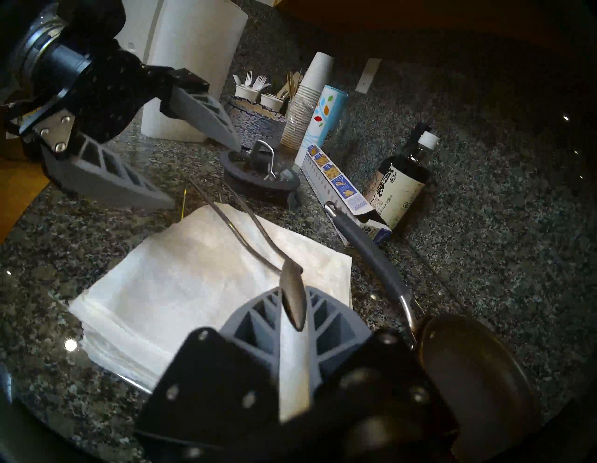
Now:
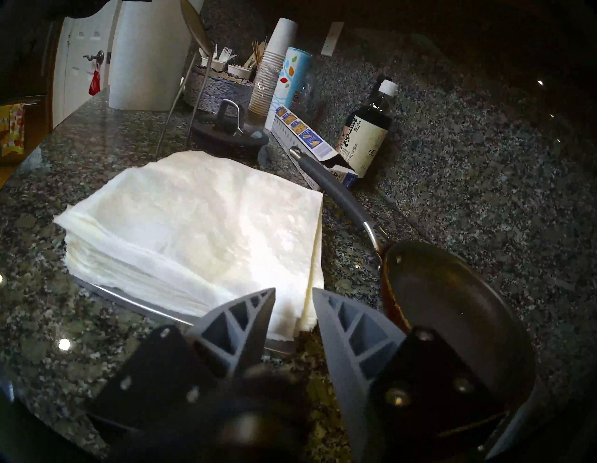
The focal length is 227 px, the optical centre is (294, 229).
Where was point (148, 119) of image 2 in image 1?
[180, 151]
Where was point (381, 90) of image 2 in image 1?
[420, 142]
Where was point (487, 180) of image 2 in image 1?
[524, 247]
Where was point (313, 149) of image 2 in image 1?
[346, 200]
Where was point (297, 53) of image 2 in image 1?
[334, 92]
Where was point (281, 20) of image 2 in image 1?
[318, 54]
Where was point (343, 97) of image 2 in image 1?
[376, 138]
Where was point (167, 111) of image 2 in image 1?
[200, 143]
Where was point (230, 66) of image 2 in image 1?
[263, 96]
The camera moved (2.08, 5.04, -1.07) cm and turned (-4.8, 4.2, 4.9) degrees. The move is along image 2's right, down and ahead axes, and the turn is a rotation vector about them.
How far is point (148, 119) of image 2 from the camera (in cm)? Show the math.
In image 1: (180, 151)
Lens distortion: too large to triangulate
Estimated depth: about 40.5 cm
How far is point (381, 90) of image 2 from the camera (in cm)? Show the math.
In image 1: (420, 142)
Lens distortion: too large to triangulate
Estimated depth: about 36.9 cm
